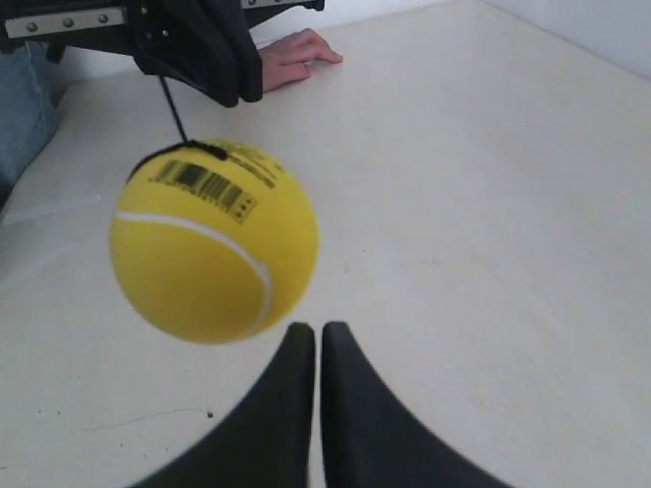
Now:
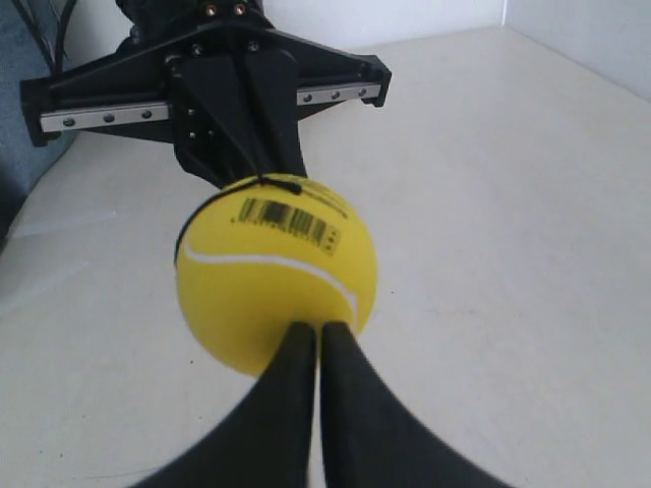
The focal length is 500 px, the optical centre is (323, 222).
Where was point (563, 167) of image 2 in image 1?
[528, 129]
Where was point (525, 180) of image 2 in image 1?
[492, 143]
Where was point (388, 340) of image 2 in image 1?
[361, 293]
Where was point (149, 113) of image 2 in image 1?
moved
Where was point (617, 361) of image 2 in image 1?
[572, 298]
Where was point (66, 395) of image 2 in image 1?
[61, 361]
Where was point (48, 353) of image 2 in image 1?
[42, 325]
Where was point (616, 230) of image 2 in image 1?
[576, 183]
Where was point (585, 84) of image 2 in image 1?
[552, 51]
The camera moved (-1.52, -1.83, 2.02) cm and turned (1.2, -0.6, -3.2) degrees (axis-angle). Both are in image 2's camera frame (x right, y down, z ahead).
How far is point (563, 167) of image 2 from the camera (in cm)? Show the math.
In image 1: (528, 129)
Lens distortion: small
Without the rotation = (528, 129) rotated by (-1.2, 0.6, 3.2) degrees = (538, 151)
Shift in x = 538 − 563 = -25 px
Pixels from centre = 538 − 323 = 215 px
Depth = (focal length × move right − pixels from centre × move ahead) / shift = (500 × (-1.52) − 215 × 2.02) / (-25) = (-760 − 434.3) / (-25) = -1194.3 / (-25) = 47.8 cm
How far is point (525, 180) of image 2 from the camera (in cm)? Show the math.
In image 1: (492, 143)
Lens distortion: small
Without the rotation = (492, 143) rotated by (-1.2, 0.6, 3.2) degrees = (501, 163)
Shift in x = 501 − 525 = -24 px
Pixels from centre = 501 − 323 = 178 px
Depth = (focal length × move right − pixels from centre × move ahead) / shift = (500 × (-1.52) − 178 × 2.02) / (-24) = (-760 − 359.56) / (-24) = -1119.56 / (-24) = 46.6 cm
